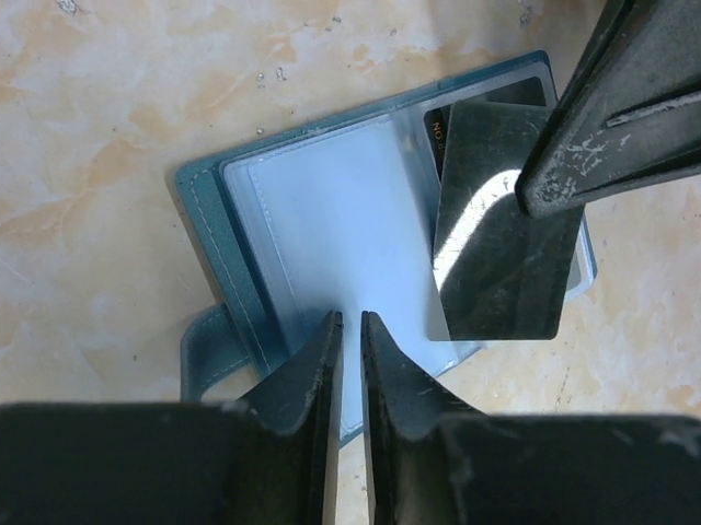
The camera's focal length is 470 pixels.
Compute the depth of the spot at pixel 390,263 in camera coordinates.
~16.0 cm
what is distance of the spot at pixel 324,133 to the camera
~14.6 cm
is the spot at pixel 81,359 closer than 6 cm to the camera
No
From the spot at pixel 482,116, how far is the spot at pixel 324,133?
~5.6 cm
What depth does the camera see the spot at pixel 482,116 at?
~16.1 cm
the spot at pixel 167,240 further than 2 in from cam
Yes
